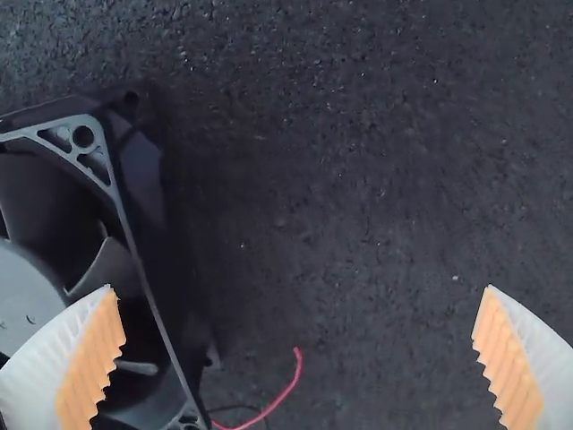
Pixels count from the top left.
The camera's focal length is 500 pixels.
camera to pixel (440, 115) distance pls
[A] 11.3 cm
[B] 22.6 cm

A

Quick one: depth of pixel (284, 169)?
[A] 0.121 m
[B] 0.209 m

A

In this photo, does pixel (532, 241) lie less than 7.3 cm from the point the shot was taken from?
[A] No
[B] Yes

A

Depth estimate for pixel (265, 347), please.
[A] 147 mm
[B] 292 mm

A

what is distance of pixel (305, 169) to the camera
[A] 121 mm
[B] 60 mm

A

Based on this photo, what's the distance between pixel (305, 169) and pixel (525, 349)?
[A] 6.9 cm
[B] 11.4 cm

A

